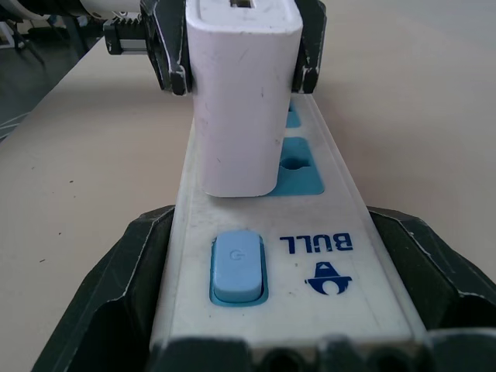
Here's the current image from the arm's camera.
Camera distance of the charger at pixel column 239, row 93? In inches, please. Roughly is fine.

3 in

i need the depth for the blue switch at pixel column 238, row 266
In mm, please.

70 mm

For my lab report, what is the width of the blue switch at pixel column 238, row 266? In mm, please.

11 mm

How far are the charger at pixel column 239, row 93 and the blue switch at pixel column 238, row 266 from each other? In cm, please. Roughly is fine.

4 cm

